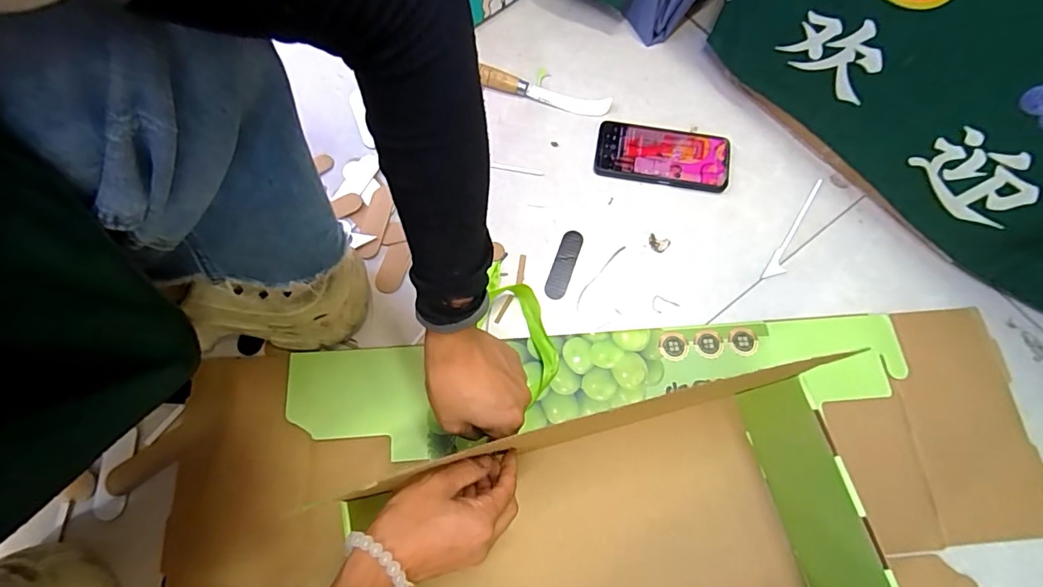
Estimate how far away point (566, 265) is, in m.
0.579
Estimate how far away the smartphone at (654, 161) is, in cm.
62.3
